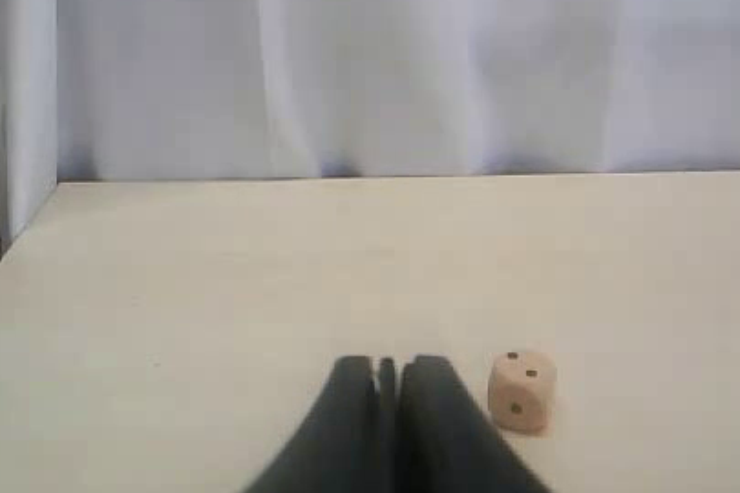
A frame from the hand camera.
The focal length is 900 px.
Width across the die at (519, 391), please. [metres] Approx. 0.031 m.
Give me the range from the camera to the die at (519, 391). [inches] Approx. 16.7 in.
